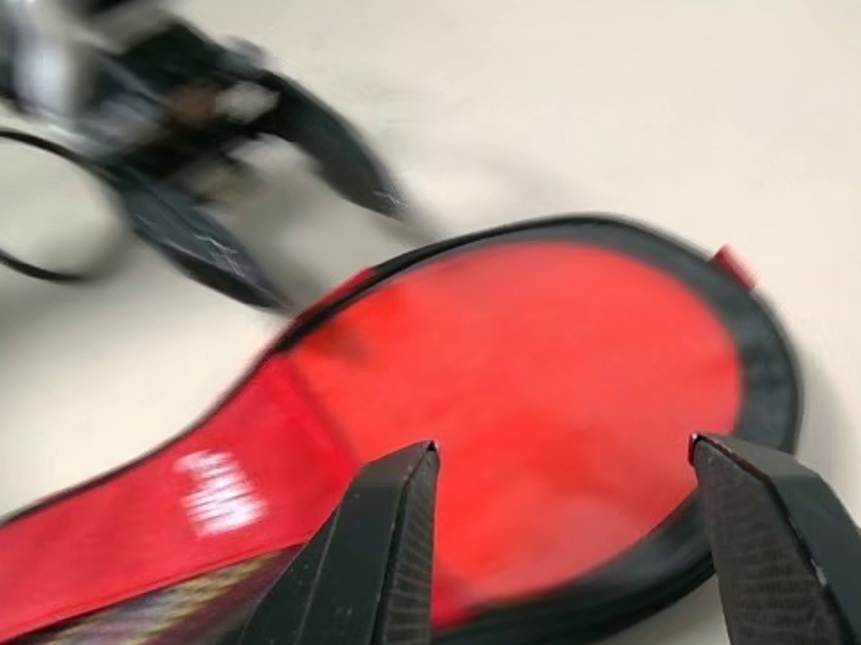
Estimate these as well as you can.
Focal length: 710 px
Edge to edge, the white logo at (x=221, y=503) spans 2.0 cm.
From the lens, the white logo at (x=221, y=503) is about 22.5 cm away.
